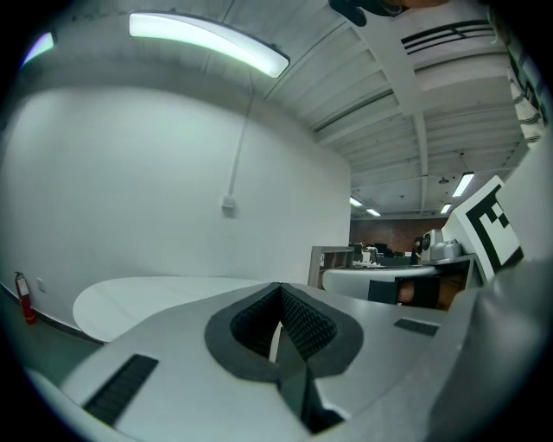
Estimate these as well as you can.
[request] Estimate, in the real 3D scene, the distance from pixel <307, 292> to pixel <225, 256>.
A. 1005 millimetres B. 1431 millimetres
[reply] A
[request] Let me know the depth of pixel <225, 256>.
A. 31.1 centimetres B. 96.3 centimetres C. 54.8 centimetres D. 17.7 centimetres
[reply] B
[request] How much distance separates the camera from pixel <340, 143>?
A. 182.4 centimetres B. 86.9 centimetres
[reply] A
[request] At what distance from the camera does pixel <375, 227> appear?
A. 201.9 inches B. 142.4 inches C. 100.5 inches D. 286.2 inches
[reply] A
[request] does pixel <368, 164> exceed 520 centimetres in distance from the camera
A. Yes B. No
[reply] B
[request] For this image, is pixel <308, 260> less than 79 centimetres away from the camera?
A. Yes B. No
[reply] B
